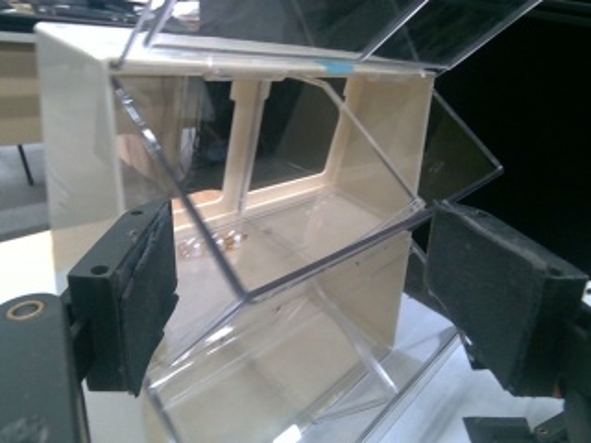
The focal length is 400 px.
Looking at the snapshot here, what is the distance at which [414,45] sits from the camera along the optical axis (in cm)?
23.0

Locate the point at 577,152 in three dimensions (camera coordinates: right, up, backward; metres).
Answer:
(0.493, 0.122, -0.746)

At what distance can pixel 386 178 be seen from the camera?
0.23 m

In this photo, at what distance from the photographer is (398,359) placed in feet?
0.91

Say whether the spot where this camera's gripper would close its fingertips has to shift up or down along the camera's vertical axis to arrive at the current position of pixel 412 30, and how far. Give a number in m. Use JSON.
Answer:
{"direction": "up", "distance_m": 0.100}

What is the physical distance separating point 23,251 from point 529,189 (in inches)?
33.16

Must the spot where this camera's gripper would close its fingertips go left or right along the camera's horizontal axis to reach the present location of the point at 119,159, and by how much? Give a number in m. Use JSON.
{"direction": "left", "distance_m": 0.064}

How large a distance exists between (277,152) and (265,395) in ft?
0.64

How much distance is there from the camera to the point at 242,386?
0.33m

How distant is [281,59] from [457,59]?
170 millimetres

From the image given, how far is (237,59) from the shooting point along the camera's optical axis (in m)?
0.16

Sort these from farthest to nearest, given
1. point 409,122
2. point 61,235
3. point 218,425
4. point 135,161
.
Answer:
point 409,122 → point 218,425 → point 61,235 → point 135,161

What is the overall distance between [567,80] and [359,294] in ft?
2.23

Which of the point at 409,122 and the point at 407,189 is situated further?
the point at 409,122

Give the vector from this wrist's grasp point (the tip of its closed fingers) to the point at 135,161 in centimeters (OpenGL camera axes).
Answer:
(-5.8, 2.4, -2.9)

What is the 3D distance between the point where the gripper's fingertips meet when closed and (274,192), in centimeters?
22.0

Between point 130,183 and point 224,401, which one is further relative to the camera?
point 224,401

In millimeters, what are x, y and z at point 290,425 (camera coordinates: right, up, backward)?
(-4, -158, -309)

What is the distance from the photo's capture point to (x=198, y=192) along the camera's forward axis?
280 mm

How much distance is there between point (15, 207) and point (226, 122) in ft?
5.56

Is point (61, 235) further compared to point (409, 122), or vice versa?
point (409, 122)

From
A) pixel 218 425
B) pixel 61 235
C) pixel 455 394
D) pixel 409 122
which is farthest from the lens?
pixel 455 394

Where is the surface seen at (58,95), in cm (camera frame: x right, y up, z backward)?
(-9.9, 5.3, -15.8)

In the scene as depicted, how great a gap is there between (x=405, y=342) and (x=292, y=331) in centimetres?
13.4

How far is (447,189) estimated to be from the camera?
31.7 centimetres

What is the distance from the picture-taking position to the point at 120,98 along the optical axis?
13.3cm

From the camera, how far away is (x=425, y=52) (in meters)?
0.25
